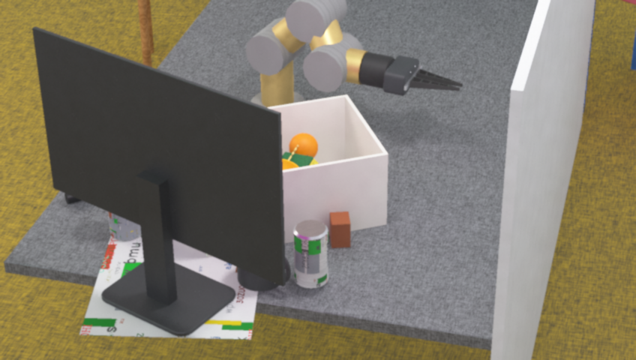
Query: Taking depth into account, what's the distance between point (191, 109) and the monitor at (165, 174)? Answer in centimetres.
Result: 17
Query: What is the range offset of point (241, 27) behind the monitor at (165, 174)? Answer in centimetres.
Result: 116
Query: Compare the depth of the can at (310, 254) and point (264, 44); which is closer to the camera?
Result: can at (310, 254)
